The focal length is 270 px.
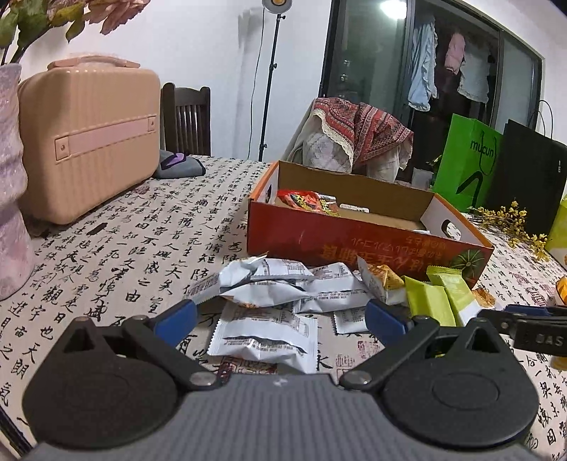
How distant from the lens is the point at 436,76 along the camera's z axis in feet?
7.200

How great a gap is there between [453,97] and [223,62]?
2.961 metres

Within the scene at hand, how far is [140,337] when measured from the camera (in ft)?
0.250

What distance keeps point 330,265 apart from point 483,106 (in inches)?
151.74

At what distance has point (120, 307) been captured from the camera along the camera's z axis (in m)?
0.208

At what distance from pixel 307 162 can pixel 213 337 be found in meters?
1.101

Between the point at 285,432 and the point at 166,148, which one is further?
the point at 166,148

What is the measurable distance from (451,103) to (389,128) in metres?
2.552

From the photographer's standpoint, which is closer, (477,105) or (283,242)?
(283,242)

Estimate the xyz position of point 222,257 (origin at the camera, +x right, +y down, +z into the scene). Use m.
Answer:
(-0.070, 0.025, 0.305)

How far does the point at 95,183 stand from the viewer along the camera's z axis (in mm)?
336

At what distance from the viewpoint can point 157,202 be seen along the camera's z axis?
0.415 metres

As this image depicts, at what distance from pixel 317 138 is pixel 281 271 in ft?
3.501

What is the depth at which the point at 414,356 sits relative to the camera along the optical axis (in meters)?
0.070

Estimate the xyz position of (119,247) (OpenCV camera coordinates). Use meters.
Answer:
(-0.204, 0.014, 0.289)

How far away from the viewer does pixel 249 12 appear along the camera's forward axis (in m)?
1.319

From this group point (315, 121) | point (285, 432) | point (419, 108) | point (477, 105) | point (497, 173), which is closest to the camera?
point (285, 432)

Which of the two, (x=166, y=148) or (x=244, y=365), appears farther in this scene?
(x=166, y=148)

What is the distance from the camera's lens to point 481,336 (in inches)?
2.96

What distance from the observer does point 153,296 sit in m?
0.230

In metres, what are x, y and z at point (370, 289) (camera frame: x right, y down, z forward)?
(0.088, 0.052, 0.248)

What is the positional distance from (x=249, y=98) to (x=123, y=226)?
1.651 m

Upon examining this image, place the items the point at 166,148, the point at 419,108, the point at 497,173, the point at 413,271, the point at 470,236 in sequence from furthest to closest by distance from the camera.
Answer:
the point at 419,108, the point at 166,148, the point at 497,173, the point at 470,236, the point at 413,271
